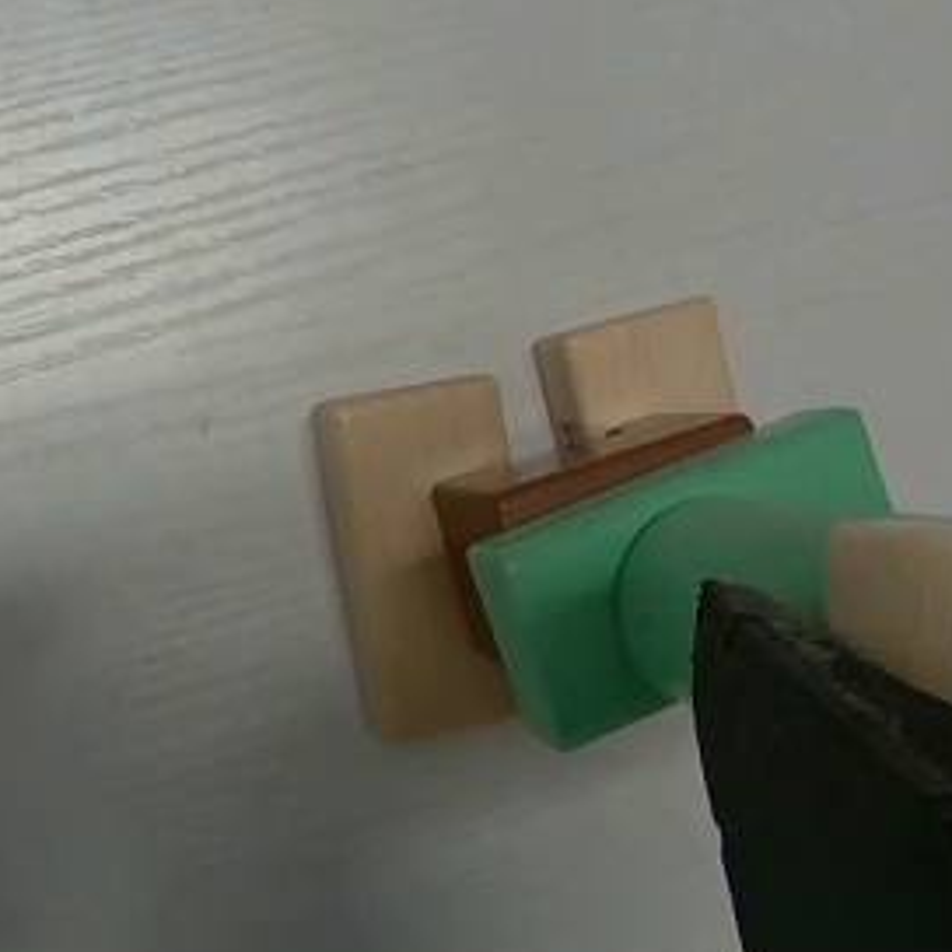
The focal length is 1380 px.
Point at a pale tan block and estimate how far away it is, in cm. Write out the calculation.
Position in the image: (386, 442)
Edge pixels: (403, 388), (460, 730)
Apparent span = √((460 - 403)² + (730 - 388)²) = 347 px
True span ≈ 5.8 cm
Depth = focal length × true span / apparent span = 1380 × 5.8 / 347 = 23.1 cm
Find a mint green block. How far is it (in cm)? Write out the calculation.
Position in the image: (596, 586)
Edge pixels: (502, 656), (888, 499)
Apparent span = √((888 - 502)² + (656 - 499)²) = 417 px
True span ≈ 6.0 cm
Depth = focal length × true span / apparent span = 1380 × 6.0 / 417 = 19.9 cm
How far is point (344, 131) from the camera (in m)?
0.24
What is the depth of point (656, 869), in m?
0.26
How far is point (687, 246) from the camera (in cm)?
25.6
